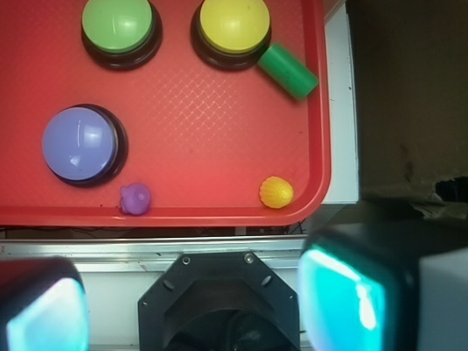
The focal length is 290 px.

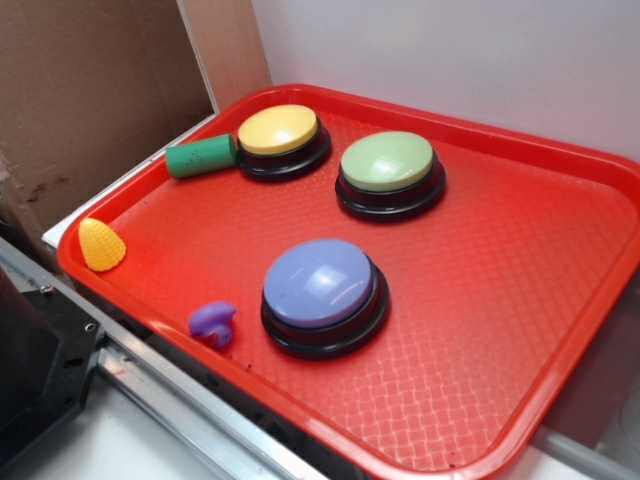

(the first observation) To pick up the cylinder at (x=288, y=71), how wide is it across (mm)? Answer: 30mm
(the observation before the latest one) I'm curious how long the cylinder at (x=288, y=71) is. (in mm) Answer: 60mm
